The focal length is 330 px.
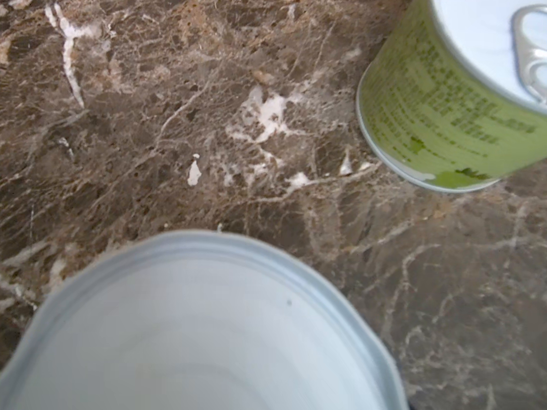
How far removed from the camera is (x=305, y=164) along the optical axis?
0.530 ft

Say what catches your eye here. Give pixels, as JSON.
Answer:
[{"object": "can", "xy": [186, 350]}]

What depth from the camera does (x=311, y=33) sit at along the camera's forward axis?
0.591ft

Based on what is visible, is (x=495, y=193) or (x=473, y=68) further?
(x=495, y=193)

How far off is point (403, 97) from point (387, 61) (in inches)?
0.67

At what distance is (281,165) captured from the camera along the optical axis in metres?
0.16

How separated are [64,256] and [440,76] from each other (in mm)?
158

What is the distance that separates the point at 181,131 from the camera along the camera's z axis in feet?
0.51

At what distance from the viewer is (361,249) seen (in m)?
0.16

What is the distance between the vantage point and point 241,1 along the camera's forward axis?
0.18 m

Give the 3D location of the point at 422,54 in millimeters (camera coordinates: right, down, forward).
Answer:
(49, -49, 123)

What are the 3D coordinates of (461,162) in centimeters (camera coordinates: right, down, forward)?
(6.9, -1.6, 14.4)

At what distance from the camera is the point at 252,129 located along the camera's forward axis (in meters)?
0.16

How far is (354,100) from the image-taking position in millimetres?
174

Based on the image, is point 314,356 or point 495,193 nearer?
point 314,356

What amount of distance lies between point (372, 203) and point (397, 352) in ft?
0.18

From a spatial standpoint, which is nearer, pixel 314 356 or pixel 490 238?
pixel 314 356

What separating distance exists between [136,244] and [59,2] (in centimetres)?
14.5
